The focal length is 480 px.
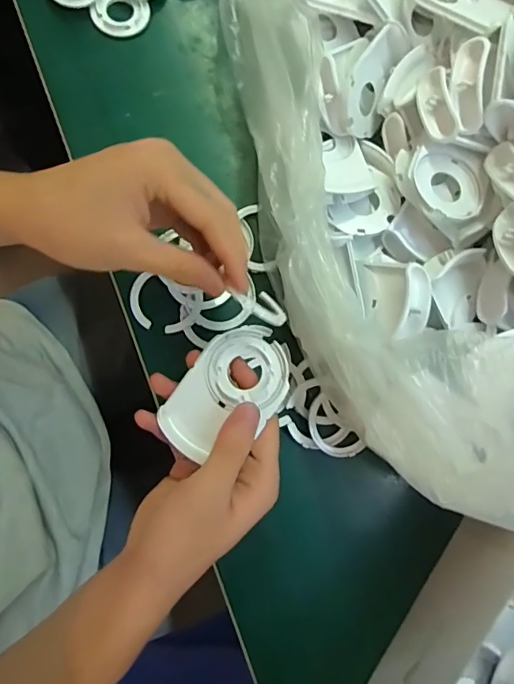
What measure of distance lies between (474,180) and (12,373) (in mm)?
430

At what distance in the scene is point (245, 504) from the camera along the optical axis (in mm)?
275

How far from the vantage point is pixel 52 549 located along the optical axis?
428mm

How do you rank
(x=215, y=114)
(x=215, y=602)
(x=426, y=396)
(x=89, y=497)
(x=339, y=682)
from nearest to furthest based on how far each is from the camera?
1. (x=426, y=396)
2. (x=339, y=682)
3. (x=215, y=114)
4. (x=89, y=497)
5. (x=215, y=602)

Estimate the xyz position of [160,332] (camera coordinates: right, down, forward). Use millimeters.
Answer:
(-68, -7, 342)

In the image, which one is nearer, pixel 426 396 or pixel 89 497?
pixel 426 396

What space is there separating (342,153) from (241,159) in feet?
0.255

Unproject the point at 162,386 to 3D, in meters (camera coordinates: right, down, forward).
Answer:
(-0.058, 0.027, 0.300)

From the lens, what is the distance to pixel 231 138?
1.211 feet

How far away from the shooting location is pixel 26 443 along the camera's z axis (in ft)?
1.439

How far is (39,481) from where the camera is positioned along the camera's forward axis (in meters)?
0.436

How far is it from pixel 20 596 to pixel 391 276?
1.264 feet

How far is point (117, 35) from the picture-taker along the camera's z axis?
0.367 m

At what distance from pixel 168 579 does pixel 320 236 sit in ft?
0.697

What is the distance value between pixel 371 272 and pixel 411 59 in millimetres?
162

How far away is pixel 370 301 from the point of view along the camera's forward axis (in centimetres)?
32.0

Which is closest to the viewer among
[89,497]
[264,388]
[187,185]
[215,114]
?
[187,185]

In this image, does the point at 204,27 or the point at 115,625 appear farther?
the point at 204,27

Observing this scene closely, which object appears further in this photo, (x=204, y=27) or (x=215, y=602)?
(x=215, y=602)

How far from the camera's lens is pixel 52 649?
290 mm

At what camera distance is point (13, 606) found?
1.312 feet

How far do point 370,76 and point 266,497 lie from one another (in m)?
0.300

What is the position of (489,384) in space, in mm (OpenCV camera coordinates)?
(133, 24, 270)
